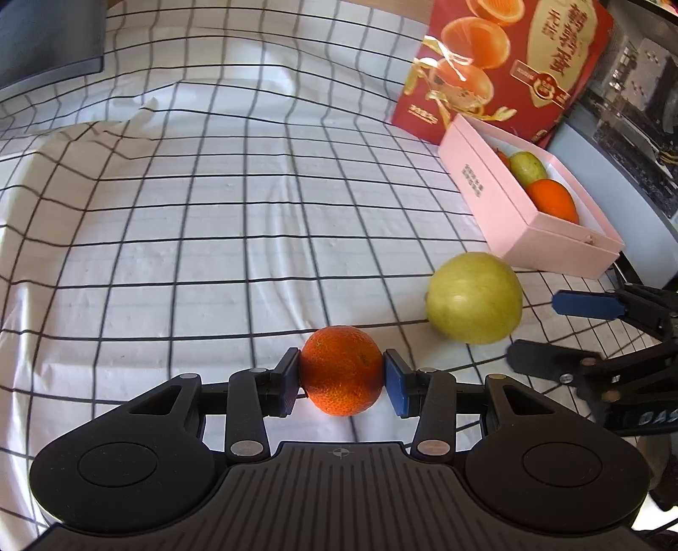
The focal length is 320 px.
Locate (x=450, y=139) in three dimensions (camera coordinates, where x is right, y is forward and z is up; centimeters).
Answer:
(14.1, 35.8, 17.8)

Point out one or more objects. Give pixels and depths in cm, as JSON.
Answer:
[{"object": "checked cloth", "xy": [204, 221], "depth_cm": 22.1}, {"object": "green fruit", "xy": [473, 297], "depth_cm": 17.1}, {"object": "small orange", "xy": [341, 369], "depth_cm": 12.4}]

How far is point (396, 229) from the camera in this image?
266mm

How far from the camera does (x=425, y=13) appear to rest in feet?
1.061

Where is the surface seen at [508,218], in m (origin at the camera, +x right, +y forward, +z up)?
(0.156, 0.259, 0.056)

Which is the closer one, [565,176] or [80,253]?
[80,253]

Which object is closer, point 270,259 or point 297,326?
point 297,326

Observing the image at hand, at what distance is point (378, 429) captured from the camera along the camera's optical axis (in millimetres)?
158

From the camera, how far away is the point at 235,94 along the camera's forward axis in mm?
299

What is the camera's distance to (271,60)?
0.302 metres

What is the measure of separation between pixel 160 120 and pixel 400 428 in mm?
362

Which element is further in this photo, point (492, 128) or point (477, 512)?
point (492, 128)

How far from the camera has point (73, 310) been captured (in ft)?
0.489

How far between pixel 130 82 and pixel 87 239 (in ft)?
0.744

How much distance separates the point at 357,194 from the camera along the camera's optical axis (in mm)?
284

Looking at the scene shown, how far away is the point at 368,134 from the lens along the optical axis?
14.75 inches

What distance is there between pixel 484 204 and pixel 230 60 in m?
0.331

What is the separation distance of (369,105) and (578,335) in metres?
0.379
